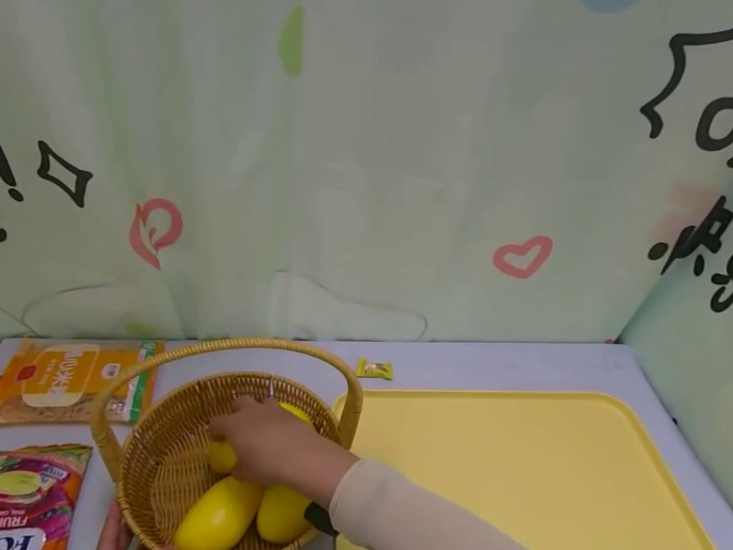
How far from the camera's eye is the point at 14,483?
507 millimetres

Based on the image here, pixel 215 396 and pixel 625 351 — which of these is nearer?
pixel 215 396

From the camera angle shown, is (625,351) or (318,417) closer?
(318,417)

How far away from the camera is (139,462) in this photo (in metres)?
0.538

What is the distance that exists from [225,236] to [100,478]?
369mm

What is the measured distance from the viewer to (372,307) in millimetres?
756

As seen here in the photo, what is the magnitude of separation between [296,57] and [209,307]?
38.9cm

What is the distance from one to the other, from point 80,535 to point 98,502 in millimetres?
41

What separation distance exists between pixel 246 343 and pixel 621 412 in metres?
0.553

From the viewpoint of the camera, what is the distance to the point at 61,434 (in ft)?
1.944

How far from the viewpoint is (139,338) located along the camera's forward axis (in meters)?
0.719

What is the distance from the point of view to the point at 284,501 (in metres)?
0.503

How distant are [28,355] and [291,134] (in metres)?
0.504

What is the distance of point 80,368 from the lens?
632 mm

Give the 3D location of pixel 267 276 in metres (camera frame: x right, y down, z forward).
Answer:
(-0.142, 0.002, 0.694)

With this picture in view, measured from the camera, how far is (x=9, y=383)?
24.12 inches

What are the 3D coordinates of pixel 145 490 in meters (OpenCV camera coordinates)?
(-0.258, 0.281, 0.538)

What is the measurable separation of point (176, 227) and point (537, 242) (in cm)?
49.6

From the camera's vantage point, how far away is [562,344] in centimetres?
86.8

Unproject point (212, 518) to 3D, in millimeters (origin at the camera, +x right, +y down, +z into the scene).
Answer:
(-162, 286, 487)
